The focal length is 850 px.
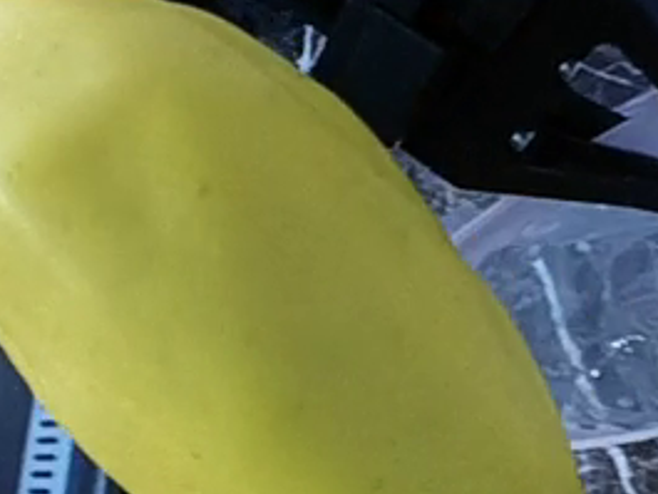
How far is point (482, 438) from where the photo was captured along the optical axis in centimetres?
6.7

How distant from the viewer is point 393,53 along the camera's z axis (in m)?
0.151

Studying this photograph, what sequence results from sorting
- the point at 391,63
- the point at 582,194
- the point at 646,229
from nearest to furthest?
the point at 391,63, the point at 582,194, the point at 646,229

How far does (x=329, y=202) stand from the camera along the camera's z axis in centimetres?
6.7

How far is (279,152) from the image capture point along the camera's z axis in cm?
6.7

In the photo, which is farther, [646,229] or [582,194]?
[646,229]

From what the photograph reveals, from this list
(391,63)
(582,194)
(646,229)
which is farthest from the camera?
(646,229)

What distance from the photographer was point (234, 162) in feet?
0.213

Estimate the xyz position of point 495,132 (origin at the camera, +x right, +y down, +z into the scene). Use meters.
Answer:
(0.036, -0.025, 0.180)

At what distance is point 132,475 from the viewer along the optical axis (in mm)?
66

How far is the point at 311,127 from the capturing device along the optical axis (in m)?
0.069

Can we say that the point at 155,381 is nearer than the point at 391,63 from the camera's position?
Yes

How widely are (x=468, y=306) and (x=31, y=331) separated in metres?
0.036

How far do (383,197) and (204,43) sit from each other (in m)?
0.020

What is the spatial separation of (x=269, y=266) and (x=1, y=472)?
511mm

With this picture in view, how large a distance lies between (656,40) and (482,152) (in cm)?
4.6

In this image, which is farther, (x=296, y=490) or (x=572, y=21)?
(x=572, y=21)

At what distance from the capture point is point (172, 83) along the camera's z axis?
65 millimetres

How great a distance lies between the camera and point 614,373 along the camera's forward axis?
0.389m

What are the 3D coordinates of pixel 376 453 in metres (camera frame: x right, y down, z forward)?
(0.003, 0.016, 0.064)

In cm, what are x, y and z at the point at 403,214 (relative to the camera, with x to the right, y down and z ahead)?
(0.6, -0.3, 7.1)

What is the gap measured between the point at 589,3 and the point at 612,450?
0.273m
